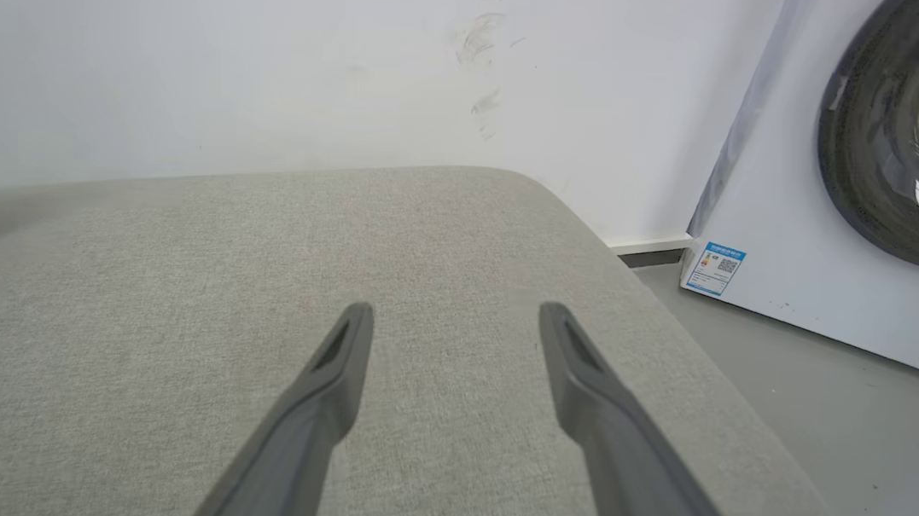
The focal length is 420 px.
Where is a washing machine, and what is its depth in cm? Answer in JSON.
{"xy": [890, 159], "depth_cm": 60.6}
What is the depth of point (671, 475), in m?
0.065
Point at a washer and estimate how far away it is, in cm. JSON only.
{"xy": [796, 246], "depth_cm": 74.1}
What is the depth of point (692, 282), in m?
0.873
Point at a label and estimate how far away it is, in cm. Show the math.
Position in the image: (714, 267)
Edge pixels: (703, 292), (727, 247)
Apparent size = sqrt((727 - 703)**2 + (292 - 247)**2) = 51 px
Actual size ~ 10.2 cm
Distance from the camera = focal length * actual size / apparent size = 420 * 10.2 / 51 = 84.0 cm
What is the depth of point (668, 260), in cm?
99.4
